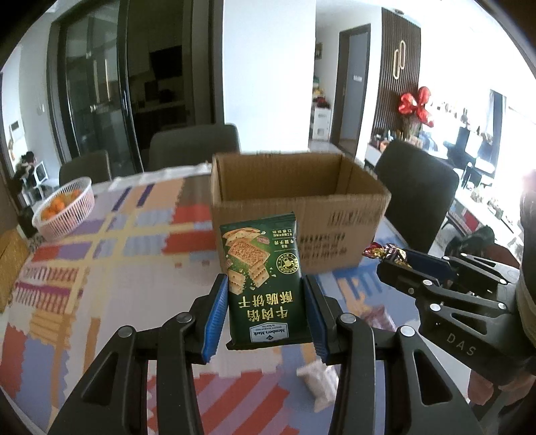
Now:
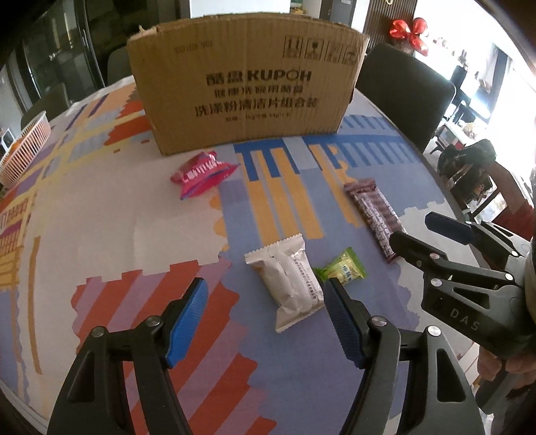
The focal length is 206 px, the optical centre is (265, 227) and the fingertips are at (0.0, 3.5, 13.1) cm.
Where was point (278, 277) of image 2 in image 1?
[317, 383]
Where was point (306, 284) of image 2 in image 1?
[333, 384]
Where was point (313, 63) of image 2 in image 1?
[348, 227]
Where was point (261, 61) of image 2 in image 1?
[311, 229]
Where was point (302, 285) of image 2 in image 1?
[331, 386]
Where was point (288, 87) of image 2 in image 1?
[327, 244]
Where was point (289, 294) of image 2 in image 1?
[324, 392]
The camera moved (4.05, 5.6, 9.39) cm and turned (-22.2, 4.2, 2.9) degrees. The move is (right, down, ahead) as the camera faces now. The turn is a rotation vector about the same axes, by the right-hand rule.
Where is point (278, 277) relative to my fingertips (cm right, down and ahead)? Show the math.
Same point in image 1: (317, 383)
Lens distortion: too large to triangulate
Estimated depth: about 13.7 cm
Right of the camera = (x - centre x) * depth / focal length = (278 - 265) * 13.7 / 206 = 0.9 cm
Down from the camera = (y - centre y) * depth / focal length = (277 - 227) * 13.7 / 206 = 3.3 cm
From the fingertips = (right, down, depth) - fingertips = (0.9, 3.3, 13.7) - (0.0, 3.5, 13.1) = (0.9, -0.2, 0.6) cm
Between the fingers? maybe
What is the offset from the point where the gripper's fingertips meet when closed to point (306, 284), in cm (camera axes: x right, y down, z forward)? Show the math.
Same point in image 1: (333, 384)
Lens distortion: too large to triangulate
Estimated depth: about 13.3 cm
Right of the camera = (x - centre x) * depth / focal length = (306 - 265) * 13.3 / 206 = 2.6 cm
Down from the camera = (y - centre y) * depth / focal length = (284 - 227) * 13.3 / 206 = 3.7 cm
From the fingertips = (right, down, depth) - fingertips = (2.6, 3.7, 13.3) - (0.0, 3.5, 13.1) = (2.6, 0.2, 0.2) cm
Between the fingers? maybe
